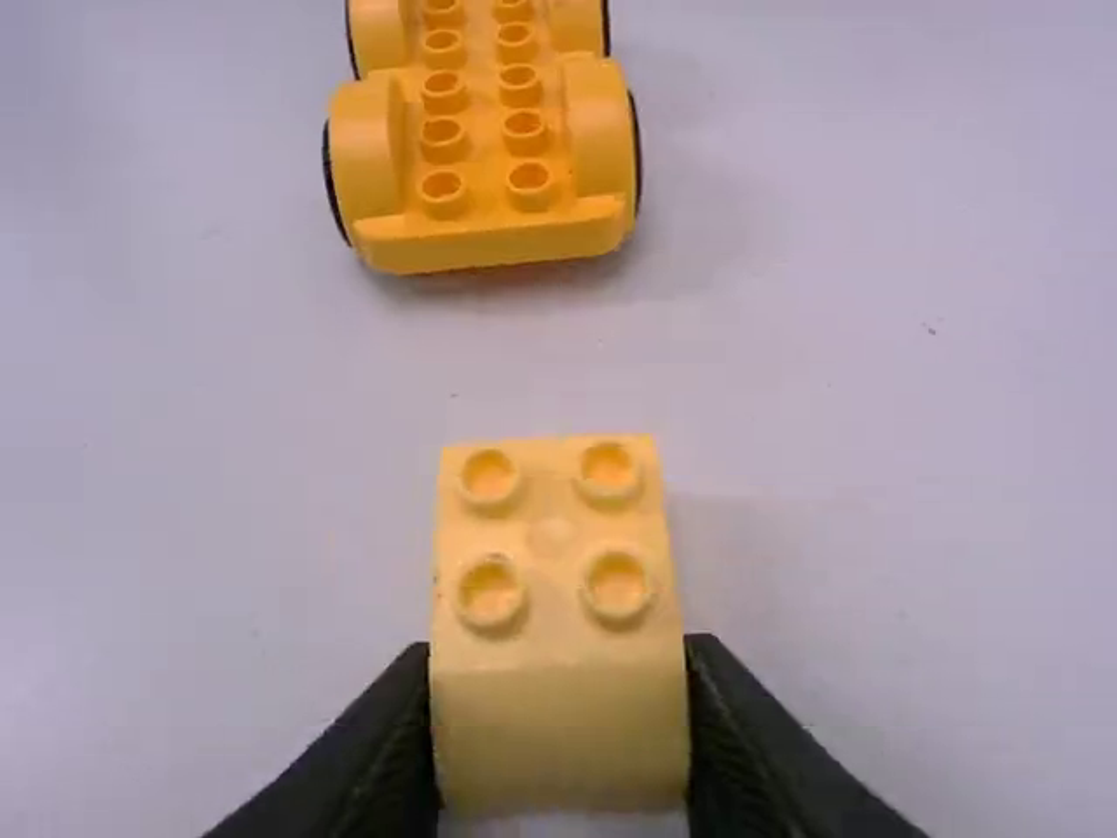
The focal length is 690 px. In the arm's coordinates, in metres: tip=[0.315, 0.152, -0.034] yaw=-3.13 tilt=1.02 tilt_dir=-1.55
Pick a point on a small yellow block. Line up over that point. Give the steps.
Small yellow block: at (561, 727)
Going straight down, the gripper lands at: (565, 678)
Gap right in the picture ≈ -0.001 m
Gap up in the picture ≈ -0.008 m
Picture right, in the arm's axes = (cos(yaw), sin(yaw)) = (cos(-3.13), sin(-3.13)) = (-1.000, -0.012)
Picture up, in the arm's axes = (-sin(yaw), cos(yaw)) = (0.012, -1.000)
Move = gap right × picture right + gap up × picture up = -0.001 × (-1.000, -0.012) + (-0.008) × (0.012, -1.000) = (0.001, 0.008) m
New position = tip + move = (0.315, 0.152) + (0.001, 0.008) = (0.316, 0.160) m
Distance to move = √(0.001² + 0.008²) = 0.008 m
Lined up before moving (within 0.02 m)? 0.008 < 0.02, so yes
